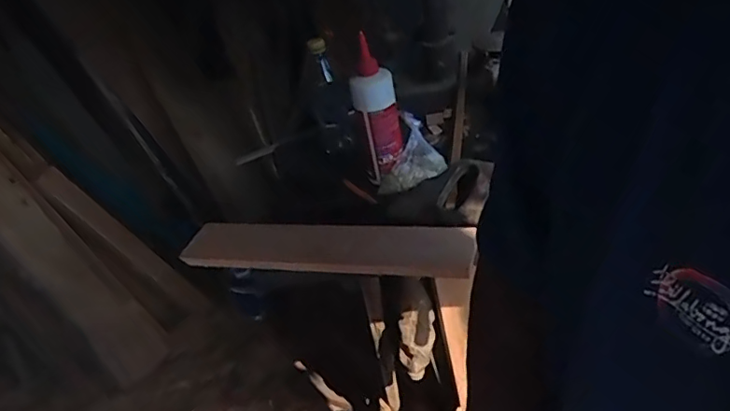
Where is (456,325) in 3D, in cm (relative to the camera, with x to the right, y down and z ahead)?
(17.8, 23.2, 102.5)

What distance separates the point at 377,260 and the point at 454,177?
0.18m

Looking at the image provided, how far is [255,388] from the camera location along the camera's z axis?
5.309 feet

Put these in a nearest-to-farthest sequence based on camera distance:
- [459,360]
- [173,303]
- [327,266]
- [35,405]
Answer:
1. [327,266]
2. [459,360]
3. [35,405]
4. [173,303]

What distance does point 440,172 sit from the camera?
834 mm

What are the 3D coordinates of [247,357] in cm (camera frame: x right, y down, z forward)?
(-38.1, 49.3, 172.7)

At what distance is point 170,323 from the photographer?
6.067 feet

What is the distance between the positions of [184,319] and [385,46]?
1.37 m

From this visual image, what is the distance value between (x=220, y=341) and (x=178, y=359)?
0.15 metres

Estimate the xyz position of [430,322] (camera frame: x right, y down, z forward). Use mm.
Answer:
(128, 228, 1035)

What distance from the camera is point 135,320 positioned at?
177.8 cm

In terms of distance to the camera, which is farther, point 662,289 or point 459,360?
point 459,360

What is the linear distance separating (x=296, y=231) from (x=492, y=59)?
0.58 metres

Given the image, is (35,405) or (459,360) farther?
(35,405)

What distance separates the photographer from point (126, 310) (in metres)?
1.76

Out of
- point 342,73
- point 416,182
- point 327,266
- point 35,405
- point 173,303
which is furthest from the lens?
point 173,303

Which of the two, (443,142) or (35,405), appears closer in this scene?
(443,142)

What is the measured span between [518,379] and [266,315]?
5.176 ft

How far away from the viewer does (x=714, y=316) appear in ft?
0.64

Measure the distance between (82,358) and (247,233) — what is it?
3.874 ft

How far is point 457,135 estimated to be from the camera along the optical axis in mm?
959

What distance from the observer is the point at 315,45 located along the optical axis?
89.8cm

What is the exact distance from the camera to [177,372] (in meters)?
1.71
